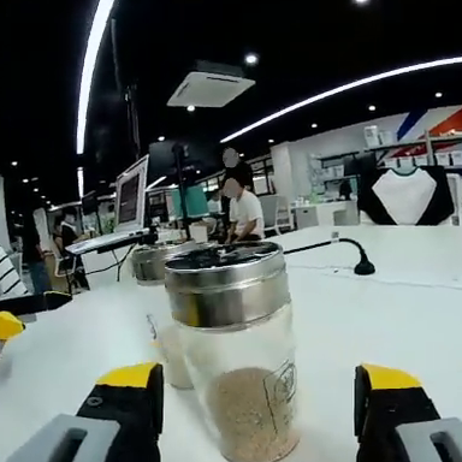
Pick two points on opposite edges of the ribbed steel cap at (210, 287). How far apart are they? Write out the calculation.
True size ≈ 4.6 cm
Edges: (169, 293), (285, 277)
Size in pixels = sqrt((285 - 169)^2 + (293 - 277)^2) = 117 px
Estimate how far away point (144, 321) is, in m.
0.343
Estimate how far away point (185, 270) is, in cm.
9.0
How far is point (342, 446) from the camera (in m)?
0.112
